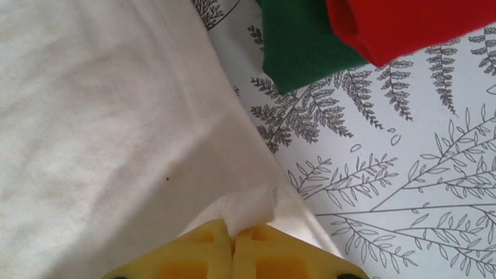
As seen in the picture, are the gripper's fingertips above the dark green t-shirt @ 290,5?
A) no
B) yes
A
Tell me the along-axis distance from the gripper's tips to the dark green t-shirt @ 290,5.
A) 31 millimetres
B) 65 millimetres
A
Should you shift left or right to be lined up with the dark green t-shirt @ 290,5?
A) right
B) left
A
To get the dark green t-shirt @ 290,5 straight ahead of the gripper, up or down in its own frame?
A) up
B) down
A
